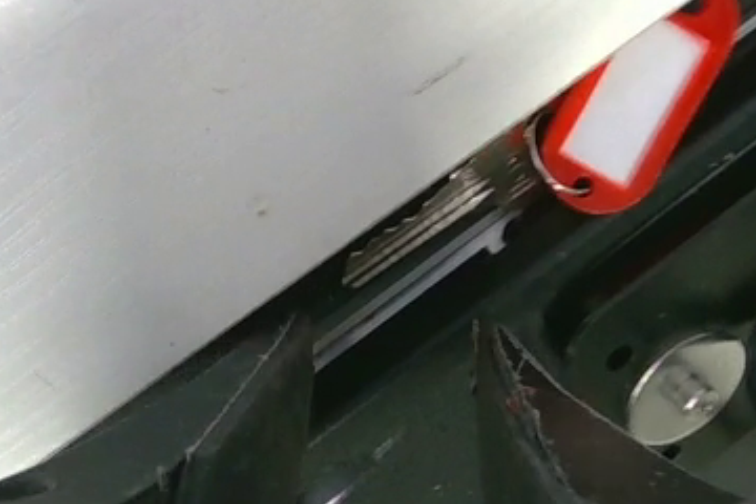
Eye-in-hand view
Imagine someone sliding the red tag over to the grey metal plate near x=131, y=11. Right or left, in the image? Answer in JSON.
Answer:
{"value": "left"}
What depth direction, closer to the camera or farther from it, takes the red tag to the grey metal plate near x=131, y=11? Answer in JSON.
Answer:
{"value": "closer"}
